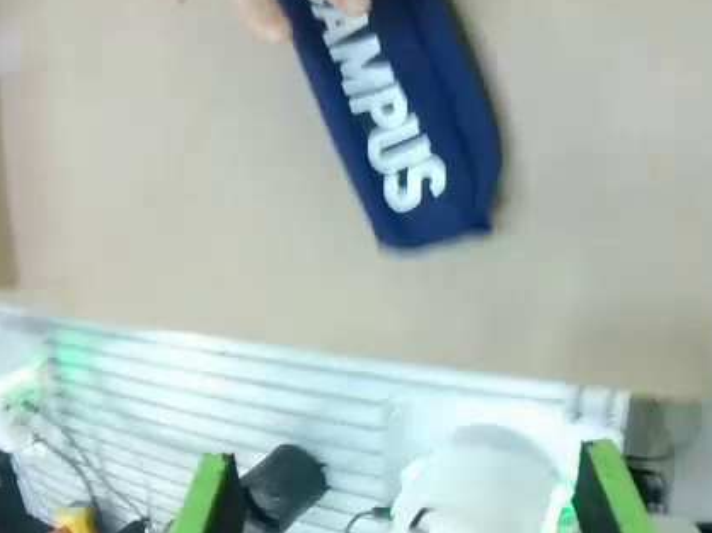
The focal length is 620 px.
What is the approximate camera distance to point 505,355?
1.319 ft

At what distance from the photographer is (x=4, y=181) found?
0.616 m

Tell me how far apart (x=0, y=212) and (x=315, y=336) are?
0.419 meters

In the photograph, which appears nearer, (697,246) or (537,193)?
(697,246)

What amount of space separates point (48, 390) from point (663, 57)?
3.119 ft

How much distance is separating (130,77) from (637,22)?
407mm

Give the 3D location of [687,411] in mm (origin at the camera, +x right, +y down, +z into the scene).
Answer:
(683, 293, 1114)

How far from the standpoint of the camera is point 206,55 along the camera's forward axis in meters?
0.458

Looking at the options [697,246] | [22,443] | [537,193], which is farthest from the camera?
[22,443]

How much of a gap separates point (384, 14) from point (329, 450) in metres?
0.483

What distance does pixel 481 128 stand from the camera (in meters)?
0.344

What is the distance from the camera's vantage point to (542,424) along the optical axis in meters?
0.535

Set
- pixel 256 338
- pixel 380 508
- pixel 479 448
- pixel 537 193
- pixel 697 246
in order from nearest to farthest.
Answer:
pixel 697 246 → pixel 537 193 → pixel 256 338 → pixel 479 448 → pixel 380 508

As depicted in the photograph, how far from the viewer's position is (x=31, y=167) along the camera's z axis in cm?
59.0

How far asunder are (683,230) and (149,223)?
426mm

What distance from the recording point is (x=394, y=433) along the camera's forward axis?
0.609 metres

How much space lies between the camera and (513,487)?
0.499 m

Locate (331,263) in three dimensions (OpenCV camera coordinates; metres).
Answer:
(-0.018, -0.003, 0.448)

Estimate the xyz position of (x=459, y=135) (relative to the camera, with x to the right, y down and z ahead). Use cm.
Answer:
(5.9, -7.6, 34.5)

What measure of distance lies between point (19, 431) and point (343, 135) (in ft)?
2.752

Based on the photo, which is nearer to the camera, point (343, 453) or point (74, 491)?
point (343, 453)

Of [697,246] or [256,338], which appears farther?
[256,338]

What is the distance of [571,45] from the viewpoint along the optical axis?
1.124ft
